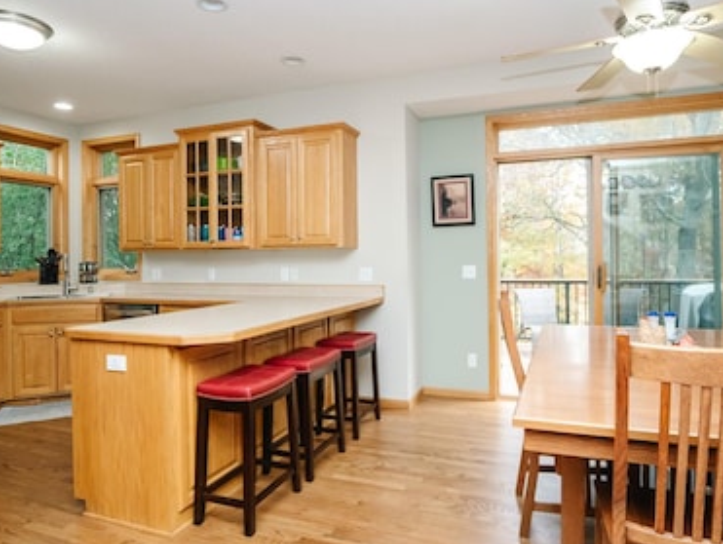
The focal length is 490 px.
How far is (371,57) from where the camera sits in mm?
3624

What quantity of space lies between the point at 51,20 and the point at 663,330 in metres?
3.85

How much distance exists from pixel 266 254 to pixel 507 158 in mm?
2361

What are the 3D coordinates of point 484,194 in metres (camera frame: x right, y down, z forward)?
(1.07, -0.68, 4.17)

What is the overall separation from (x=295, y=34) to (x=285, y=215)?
1473 millimetres

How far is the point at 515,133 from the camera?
4.18 m

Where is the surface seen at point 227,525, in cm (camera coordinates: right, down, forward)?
(-62, 119, 240)

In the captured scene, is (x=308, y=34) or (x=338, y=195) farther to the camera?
(x=338, y=195)

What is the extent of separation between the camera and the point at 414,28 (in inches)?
123

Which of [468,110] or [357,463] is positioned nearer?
[357,463]

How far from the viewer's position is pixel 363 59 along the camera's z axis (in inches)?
144

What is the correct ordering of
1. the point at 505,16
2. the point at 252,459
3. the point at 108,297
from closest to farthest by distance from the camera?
1. the point at 252,459
2. the point at 505,16
3. the point at 108,297

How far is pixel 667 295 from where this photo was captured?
3.84m

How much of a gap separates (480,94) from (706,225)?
6.63 ft

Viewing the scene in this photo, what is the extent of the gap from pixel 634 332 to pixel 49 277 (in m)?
5.11

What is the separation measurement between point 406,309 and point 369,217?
2.79ft

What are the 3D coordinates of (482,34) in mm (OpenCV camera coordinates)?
(817, -1598, 3188)

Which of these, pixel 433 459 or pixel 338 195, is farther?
pixel 338 195

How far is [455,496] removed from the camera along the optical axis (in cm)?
260

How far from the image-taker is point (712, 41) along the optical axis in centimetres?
209

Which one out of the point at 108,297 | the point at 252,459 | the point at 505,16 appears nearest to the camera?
the point at 252,459

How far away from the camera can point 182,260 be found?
16.6 ft

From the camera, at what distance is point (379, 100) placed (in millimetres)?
4137
